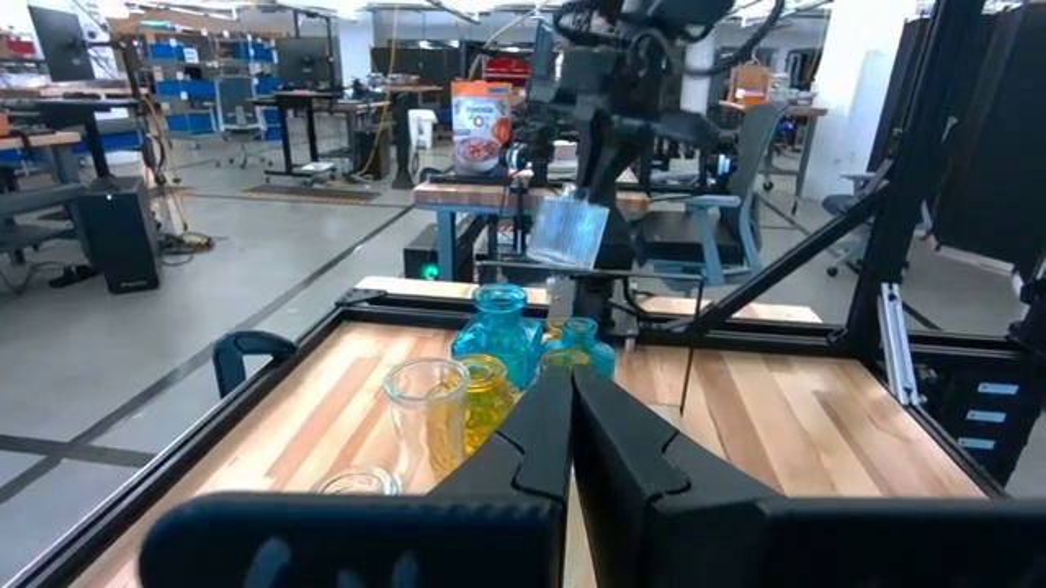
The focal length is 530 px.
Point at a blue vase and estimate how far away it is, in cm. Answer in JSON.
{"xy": [502, 335], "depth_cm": 43.2}
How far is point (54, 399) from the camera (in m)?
2.079
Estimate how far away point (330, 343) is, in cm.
71.7
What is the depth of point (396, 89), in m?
5.237
